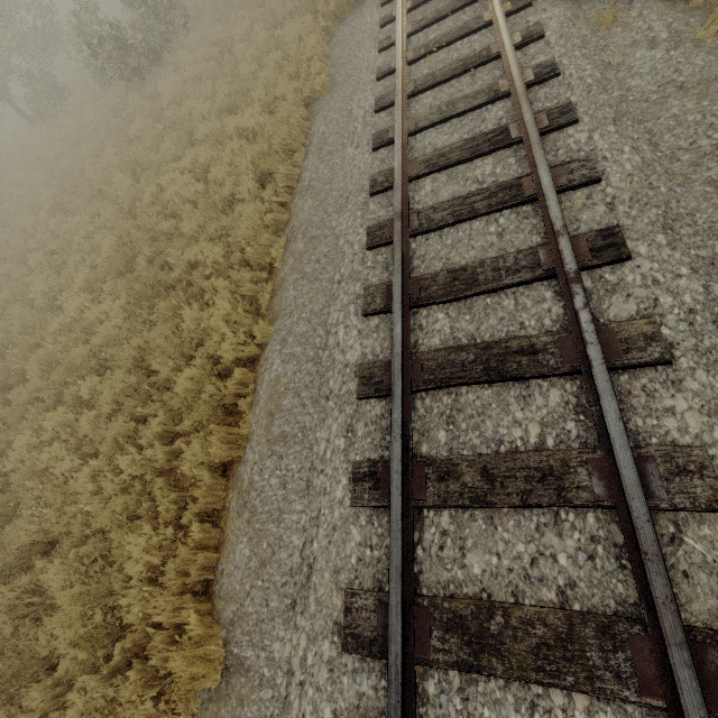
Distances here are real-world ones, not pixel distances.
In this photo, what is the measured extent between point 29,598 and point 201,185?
7722 millimetres

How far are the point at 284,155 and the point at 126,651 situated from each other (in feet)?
25.4

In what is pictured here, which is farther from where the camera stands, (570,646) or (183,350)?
(183,350)

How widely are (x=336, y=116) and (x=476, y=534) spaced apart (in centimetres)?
724

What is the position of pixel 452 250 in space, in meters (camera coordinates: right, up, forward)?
(1.03, 1.19, 3.93)

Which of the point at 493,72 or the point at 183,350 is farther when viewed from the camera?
the point at 183,350

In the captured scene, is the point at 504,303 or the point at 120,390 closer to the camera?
the point at 504,303

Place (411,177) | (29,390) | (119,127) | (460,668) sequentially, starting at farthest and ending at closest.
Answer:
(119,127) → (29,390) → (411,177) → (460,668)

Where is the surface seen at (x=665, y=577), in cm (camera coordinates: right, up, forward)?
(169, -120, 198)

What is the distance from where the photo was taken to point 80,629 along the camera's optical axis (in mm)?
4105

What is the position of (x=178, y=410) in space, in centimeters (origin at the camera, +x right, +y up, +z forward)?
(-290, -82, 577)

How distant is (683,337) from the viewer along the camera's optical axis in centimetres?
265

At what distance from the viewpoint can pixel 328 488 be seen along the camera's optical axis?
3342mm

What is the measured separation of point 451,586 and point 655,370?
7.08 feet

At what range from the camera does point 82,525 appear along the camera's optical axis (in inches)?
204

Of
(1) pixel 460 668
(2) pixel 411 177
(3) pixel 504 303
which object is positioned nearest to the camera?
(1) pixel 460 668

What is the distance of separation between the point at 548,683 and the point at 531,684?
0.12m

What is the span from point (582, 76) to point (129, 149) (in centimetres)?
1370

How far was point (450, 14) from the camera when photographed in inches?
241

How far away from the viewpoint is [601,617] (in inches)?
84.3

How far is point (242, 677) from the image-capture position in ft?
10.0

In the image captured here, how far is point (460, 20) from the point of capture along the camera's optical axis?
6.04 m

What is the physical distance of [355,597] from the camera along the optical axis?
2.76m
